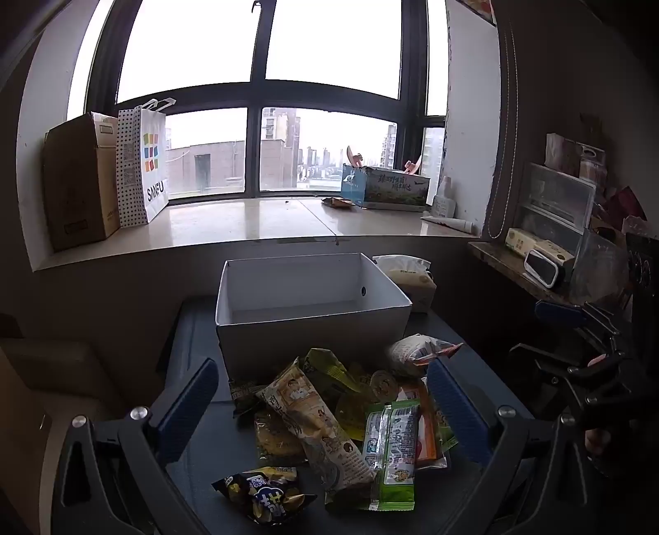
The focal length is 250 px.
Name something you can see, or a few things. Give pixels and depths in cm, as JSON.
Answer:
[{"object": "cluttered side shelf", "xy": [514, 264], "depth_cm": 61.8}, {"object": "empty white box", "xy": [288, 345], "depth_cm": 34.6}, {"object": "long beige packet", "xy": [317, 424], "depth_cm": 24.2}, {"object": "dark blue-and-yellow packet", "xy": [263, 493], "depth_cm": 17.8}, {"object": "green packet", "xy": [391, 444], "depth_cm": 24.8}, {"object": "puffed white packet", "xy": [416, 350], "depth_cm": 28.4}]

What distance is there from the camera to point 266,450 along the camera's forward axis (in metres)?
0.255

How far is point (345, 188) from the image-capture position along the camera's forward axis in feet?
3.426

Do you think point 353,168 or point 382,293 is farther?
point 353,168

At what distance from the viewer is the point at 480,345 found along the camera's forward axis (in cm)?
111.3

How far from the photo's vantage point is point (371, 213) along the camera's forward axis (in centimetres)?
86.1

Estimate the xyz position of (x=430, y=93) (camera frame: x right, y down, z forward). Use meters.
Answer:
(0.515, -0.937, 0.891)

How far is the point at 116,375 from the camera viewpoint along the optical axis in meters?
0.588

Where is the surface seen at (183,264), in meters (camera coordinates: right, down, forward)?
(-0.326, -0.047, 0.520)

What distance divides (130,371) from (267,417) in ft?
2.071

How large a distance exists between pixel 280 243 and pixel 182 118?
2.623ft

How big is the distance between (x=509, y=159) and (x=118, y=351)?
1.406 meters

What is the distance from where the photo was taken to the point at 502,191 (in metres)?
0.680

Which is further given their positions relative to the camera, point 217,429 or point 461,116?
point 461,116

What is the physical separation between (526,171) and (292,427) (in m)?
1.078

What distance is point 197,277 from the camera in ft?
1.790

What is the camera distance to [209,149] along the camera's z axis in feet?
2.900
